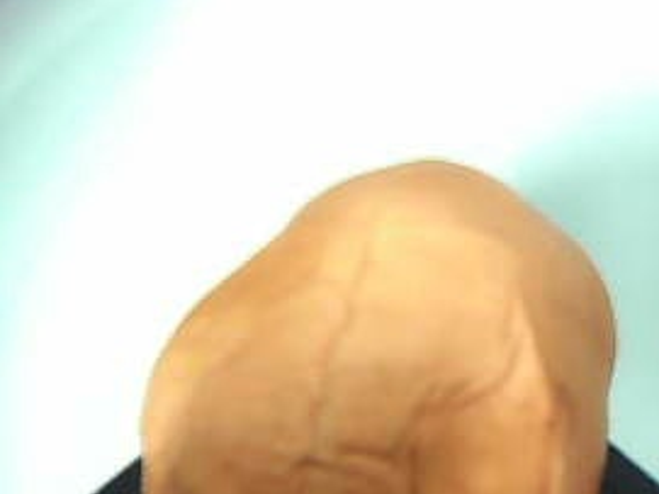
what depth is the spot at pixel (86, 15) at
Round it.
19cm.
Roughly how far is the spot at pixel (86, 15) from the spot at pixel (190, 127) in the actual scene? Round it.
3cm.
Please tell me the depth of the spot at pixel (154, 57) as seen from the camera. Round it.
20cm.
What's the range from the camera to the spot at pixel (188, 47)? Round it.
20cm.
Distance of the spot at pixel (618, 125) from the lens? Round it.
18cm.
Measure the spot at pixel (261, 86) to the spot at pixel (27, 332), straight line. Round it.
6cm.
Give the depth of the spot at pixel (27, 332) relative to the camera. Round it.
20cm.
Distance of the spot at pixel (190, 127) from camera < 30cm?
Yes.
